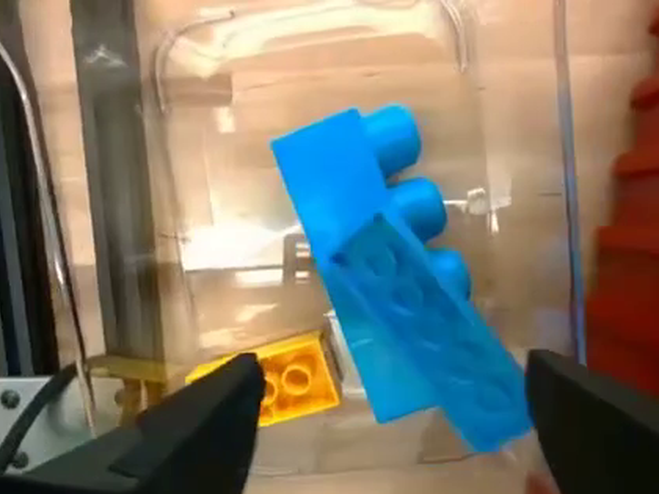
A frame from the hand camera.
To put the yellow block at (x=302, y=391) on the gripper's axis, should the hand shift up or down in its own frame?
Down
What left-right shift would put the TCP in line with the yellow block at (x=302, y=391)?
Left 1.3 in
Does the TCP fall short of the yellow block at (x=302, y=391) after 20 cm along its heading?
No
